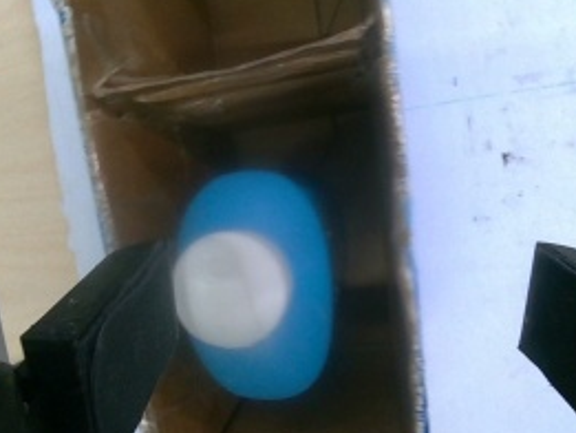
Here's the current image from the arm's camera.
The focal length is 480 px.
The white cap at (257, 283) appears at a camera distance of 5.0 inches.
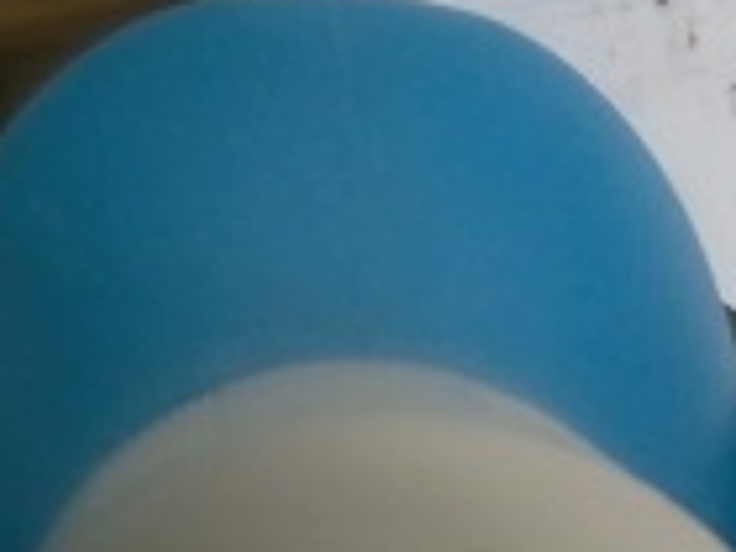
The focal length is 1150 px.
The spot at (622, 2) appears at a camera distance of 16.7 inches.
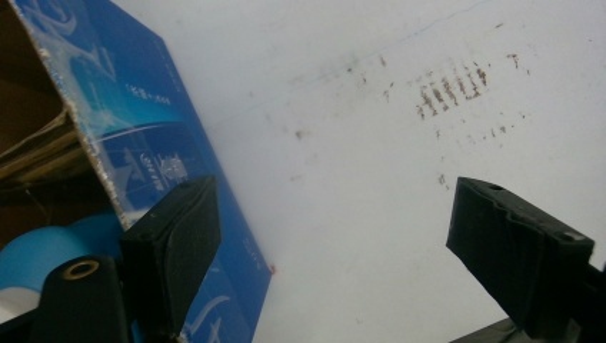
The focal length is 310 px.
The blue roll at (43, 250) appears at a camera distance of 5.1 inches.
